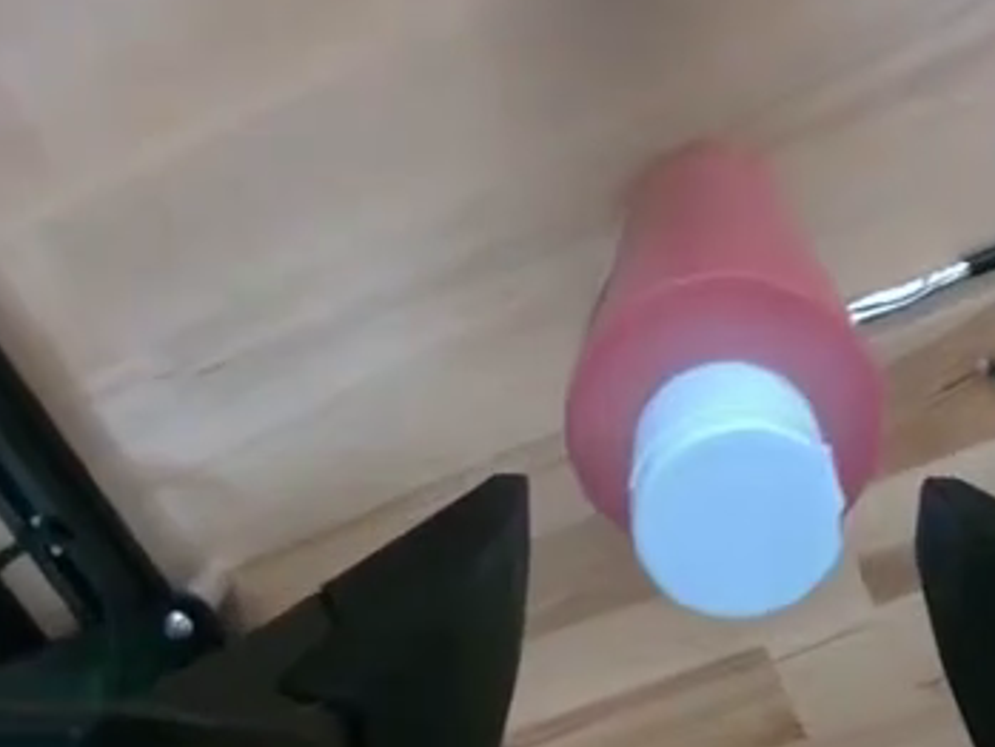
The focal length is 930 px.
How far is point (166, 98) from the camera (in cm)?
26.1
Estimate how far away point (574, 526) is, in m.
0.304
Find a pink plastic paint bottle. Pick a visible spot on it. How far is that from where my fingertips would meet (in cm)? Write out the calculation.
Where the fingertips would meet: pixel (724, 534), depth ≈ 11.0 cm
Pink plastic paint bottle: pixel (725, 389), depth ≈ 12.1 cm
Ahead = object depth - fingertip depth = 12.1 - 11.0 = 1.1 cm
Right of the fingertips ≈ 0.1 cm
Down from the fingertips ≈ -1.7 cm
Straight-line distance = sqrt(ahead^2 + right^2 + down^2) = sqrt(1.1^2 + 0.1^2 + (-1.7)^2) = 2.0 cm
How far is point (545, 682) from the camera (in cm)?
32.7
